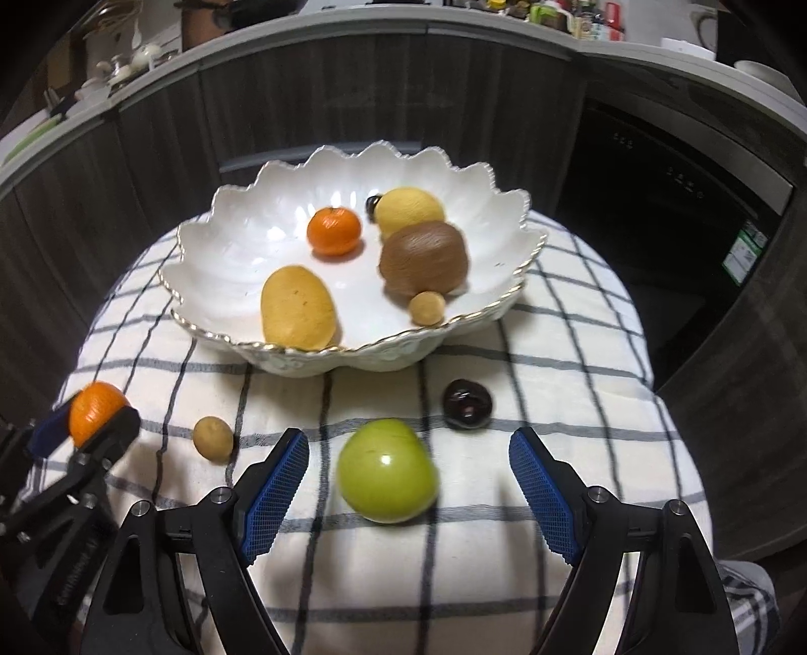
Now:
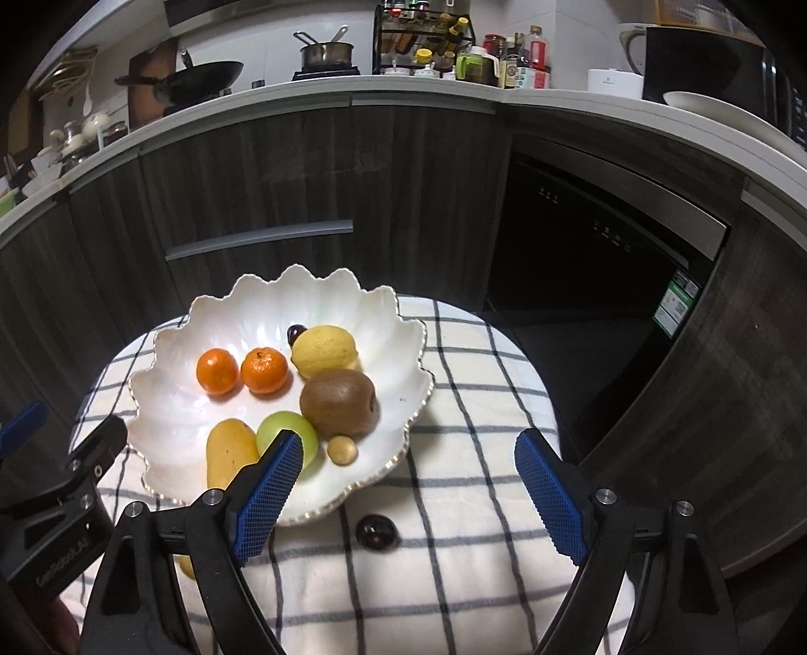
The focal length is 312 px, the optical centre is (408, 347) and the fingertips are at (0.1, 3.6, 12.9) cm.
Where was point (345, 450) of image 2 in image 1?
[431, 308]
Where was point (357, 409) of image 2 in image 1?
[447, 264]
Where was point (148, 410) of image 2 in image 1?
[194, 259]
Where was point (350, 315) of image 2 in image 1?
[441, 184]
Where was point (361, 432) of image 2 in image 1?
[450, 291]
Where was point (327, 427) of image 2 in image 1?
[411, 280]
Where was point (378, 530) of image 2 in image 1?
[473, 395]
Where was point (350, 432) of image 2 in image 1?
[437, 288]
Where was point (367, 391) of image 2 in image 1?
[461, 246]
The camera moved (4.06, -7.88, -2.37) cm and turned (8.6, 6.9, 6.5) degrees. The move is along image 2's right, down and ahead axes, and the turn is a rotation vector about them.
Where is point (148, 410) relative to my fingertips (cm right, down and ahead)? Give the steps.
Same point in image 1: (194, 259)
Lens distortion: too large to triangulate
Depth: about 20.8 cm
Right of the camera: about -24.0 cm
Down from the camera: about 5.8 cm
From the fingertips = (right, down, depth) - fingertips = (-24.0, 5.8, 20.8) - (0.1, 3.6, 12.9) = (-24.1, 2.2, 7.9) cm
Between the fingers? no
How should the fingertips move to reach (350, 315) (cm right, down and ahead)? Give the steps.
Same point in image 1: (441, 184)
Lens distortion: too large to triangulate
Depth: about 33.3 cm
Right of the camera = (x - centre x) * depth / focal length = (350 - 408) * 33.3 / 312 = -6.2 cm
Down from the camera = (y - centre y) * depth / focal length = (315 - 347) * 33.3 / 312 = -3.4 cm
From the fingertips = (right, down, depth) - fingertips = (-6.2, -3.4, 33.3) - (0.1, 3.6, 12.9) = (-6.3, -7.0, 20.4) cm
Between the fingers? no
